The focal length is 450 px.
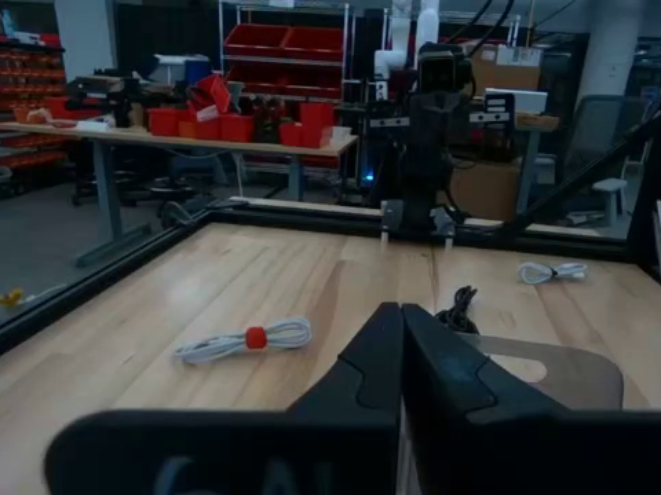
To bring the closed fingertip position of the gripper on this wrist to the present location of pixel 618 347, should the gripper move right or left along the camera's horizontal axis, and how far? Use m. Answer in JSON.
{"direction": "right", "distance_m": 0.300}

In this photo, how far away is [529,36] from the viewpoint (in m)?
4.046

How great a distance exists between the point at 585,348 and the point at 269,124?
231.0cm

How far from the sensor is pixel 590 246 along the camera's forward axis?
28.69 inches

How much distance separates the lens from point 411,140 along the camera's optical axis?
2.160 ft

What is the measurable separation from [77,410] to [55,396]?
0.029 metres

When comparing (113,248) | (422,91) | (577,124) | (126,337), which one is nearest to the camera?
(126,337)

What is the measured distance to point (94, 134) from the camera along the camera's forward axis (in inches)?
103.02

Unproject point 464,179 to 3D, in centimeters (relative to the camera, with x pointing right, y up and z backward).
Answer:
(71.3, 36.1, -231.7)

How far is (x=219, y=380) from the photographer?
40.1 cm

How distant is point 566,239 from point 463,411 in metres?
0.809

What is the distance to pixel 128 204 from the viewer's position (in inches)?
171.40

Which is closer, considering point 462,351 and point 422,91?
point 462,351

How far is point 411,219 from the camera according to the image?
75.5 cm

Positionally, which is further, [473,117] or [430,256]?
[430,256]

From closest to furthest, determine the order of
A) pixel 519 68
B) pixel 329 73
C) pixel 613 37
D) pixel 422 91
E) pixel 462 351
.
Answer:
pixel 462 351
pixel 422 91
pixel 519 68
pixel 613 37
pixel 329 73

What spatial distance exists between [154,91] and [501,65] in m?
2.163

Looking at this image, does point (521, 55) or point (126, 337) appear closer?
point (126, 337)

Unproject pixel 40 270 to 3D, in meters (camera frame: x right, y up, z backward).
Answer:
(-1.814, -0.144, -2.925)

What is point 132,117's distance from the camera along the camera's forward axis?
9.321ft

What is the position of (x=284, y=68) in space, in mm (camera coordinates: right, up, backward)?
(-511, 2027, -5094)

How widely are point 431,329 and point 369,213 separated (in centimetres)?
80.1

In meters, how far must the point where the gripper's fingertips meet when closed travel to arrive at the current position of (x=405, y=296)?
0.470

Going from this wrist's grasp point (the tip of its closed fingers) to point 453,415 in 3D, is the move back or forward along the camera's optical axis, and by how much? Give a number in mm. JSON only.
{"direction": "back", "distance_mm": 45}

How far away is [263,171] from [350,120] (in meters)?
1.997

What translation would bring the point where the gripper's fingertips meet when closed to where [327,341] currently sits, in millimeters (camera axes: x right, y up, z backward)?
(-21, -78, -358)

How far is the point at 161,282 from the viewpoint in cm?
59.0
